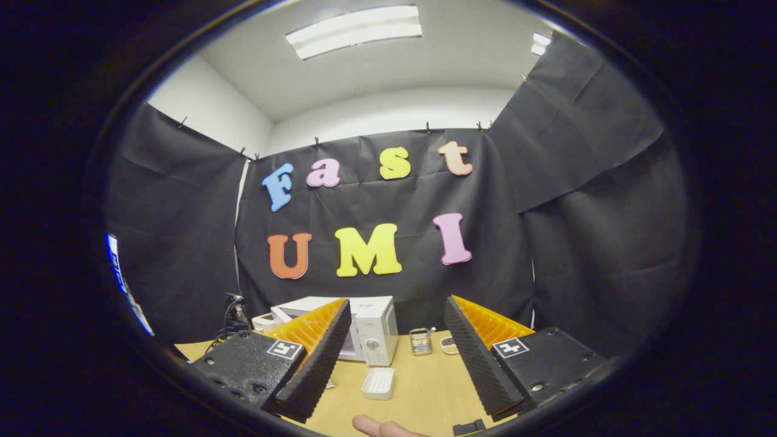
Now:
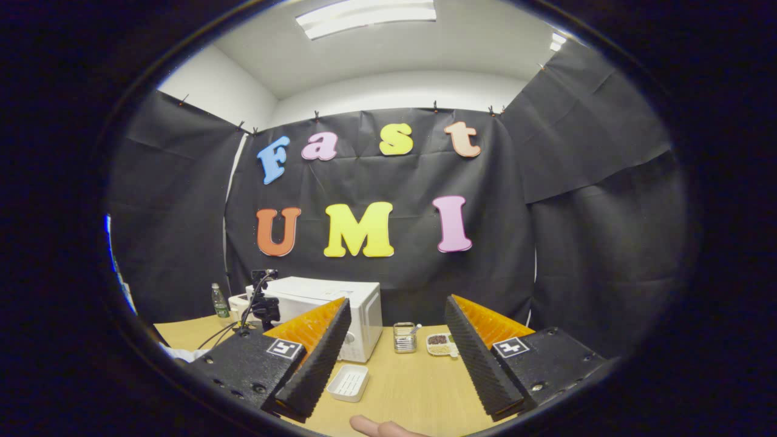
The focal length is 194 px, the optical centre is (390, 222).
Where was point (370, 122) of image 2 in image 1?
[369, 147]
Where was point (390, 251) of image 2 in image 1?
[398, 268]
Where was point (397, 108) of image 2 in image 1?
[393, 132]
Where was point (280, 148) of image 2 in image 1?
[285, 175]
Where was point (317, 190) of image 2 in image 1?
[325, 215]
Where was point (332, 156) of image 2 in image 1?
[336, 183]
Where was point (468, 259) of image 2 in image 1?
[470, 269]
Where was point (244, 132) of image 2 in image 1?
[246, 158]
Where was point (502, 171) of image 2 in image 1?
[494, 185]
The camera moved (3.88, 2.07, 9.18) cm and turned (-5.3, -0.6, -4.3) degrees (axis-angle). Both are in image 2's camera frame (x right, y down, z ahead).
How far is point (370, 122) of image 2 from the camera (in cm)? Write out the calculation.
In image 1: (369, 147)
Lens distortion: too large to triangulate
Depth by eye ≈ 108.5 cm
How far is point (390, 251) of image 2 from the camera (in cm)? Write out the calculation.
In image 1: (398, 268)
Lens distortion: small
Corrected for the turn = (398, 268) rotated by (5.3, 0.6, 4.3) degrees = (397, 250)
Disparity in x = 397 − 390 = 7 px, too small to triangulate
Depth by eye ≈ 92.5 cm
